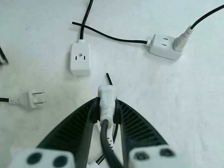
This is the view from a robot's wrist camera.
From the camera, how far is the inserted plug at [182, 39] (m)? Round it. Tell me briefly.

Around 0.22 m.

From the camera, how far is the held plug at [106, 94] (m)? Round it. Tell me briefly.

Around 0.14 m.

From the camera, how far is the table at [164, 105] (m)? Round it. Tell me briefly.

Around 0.22 m.

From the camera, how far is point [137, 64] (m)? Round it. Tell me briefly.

Around 0.25 m.

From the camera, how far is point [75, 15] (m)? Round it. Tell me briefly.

Around 0.29 m.

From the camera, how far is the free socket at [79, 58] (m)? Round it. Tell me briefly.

Around 0.23 m.

